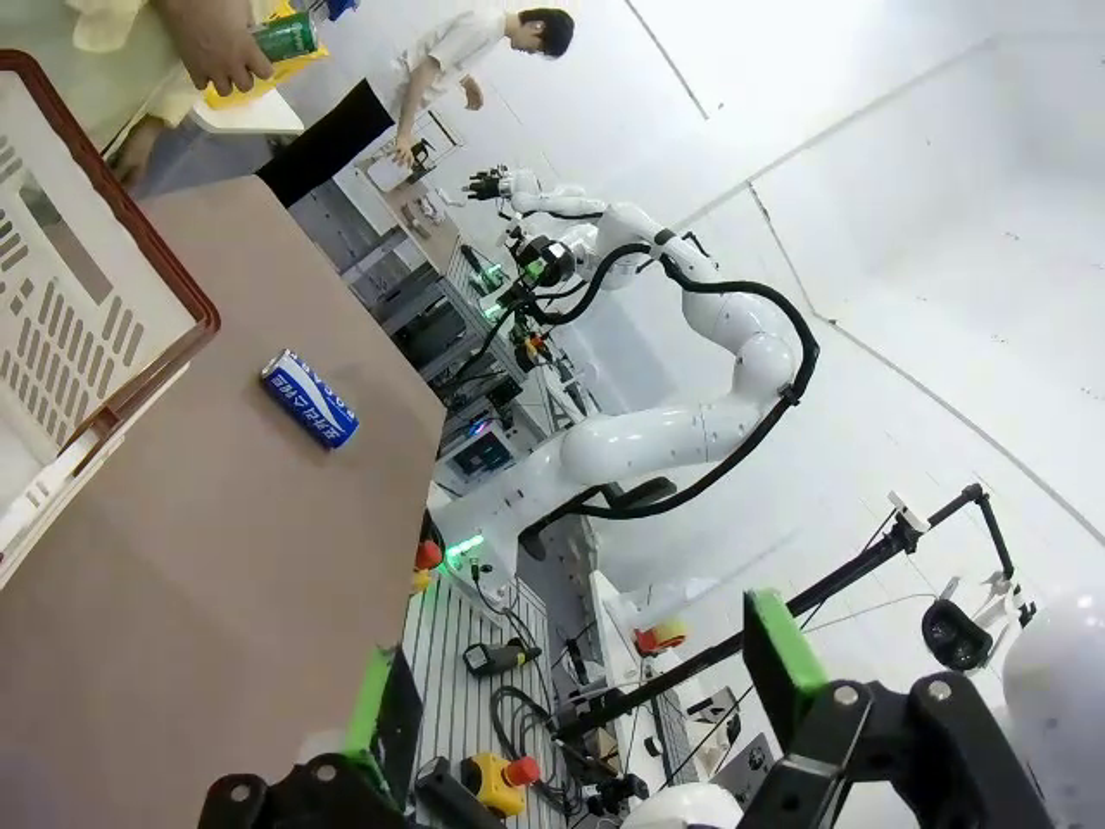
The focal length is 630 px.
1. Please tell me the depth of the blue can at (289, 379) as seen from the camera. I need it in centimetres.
75.4
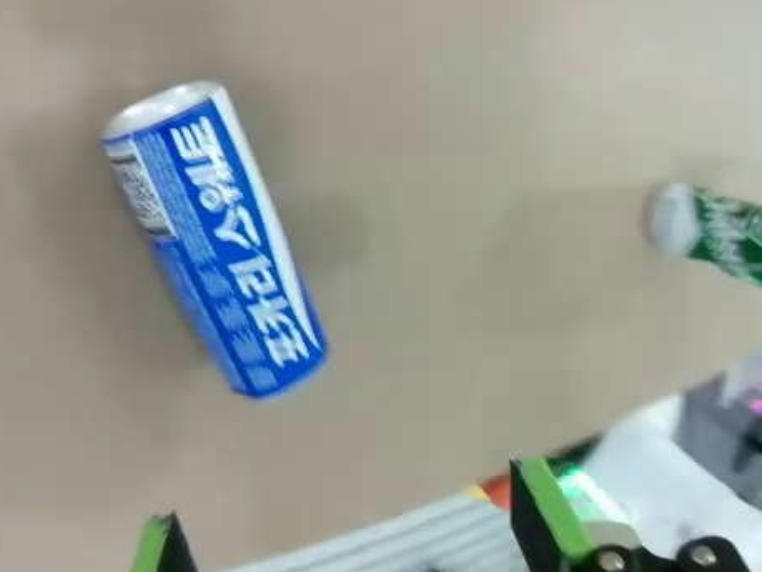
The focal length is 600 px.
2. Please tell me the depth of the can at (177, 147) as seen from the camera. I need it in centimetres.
21.3
